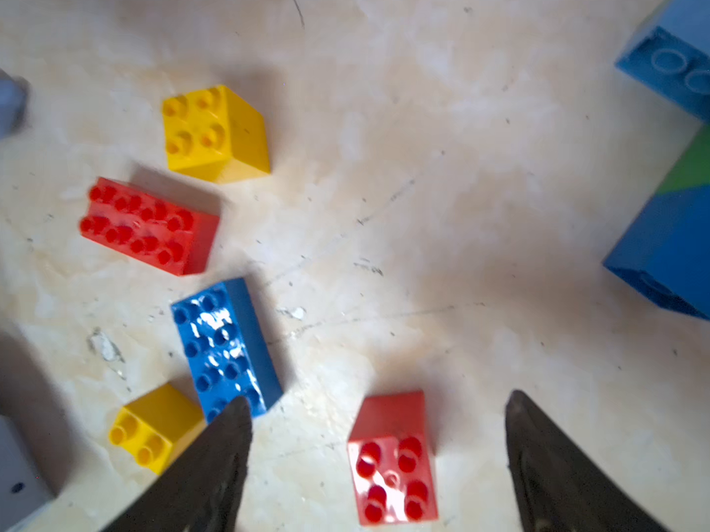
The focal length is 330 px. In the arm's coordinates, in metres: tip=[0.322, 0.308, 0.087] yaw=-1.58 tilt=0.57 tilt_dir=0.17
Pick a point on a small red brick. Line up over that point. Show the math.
Small red brick: pixel (390, 458)
Spot straight below the gripper: (390, 351)
Offset right in the image ≈ 0.002 m
Offset up in the image ≈ -0.029 m
Image right, in the arm's axes = (cos(yaw), sin(yaw)) = (cos(-1.58), sin(-1.58)) = (-0.009, -1.000)
Image up, in the arm's axes = (-sin(yaw), cos(yaw)) = (1.000, -0.009)
Move = offset right × image right + offset up × image up = 0.002 × (-0.009, -1.000) + (-0.029) × (1.000, -0.009) = (-0.029, -0.002) m
Target = tip + move = (0.322, 0.308) + (-0.029, -0.002) = (0.293, 0.306) m
Length of the move = √((-0.029)² + (-0.002)²) = 0.029 m
Lined up before the move (within 0.02 m)? 0.029 ≥ 0.02, so no
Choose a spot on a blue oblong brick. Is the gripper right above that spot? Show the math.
Blue oblong brick: pixel (225, 345)
Spot straight below the gripper: (390, 351)
Offset right in the image ≈ -0.078 m
Offset up in the image ≈ 0.005 m
Image right, in the arm's axes = (cos(yaw), sin(yaw)) = (cos(-1.58), sin(-1.58)) = (-0.009, -1.000)
Image up, in the arm's axes = (-sin(yaw), cos(yaw)) = (1.000, -0.009)
Move = offset right × image right + offset up × image up = -0.078 × (-0.009, -1.000) + 0.005 × (1.000, -0.009) = (0.006, 0.078) m
Target = tip + move = (0.322, 0.308) + (0.006, 0.078) = (0.328, 0.386) m
Length of the move = √(0.006² + 0.078²) = 0.078 m
Lined up (within 0.02 m)? 0.078 ≥ 0.02, so no
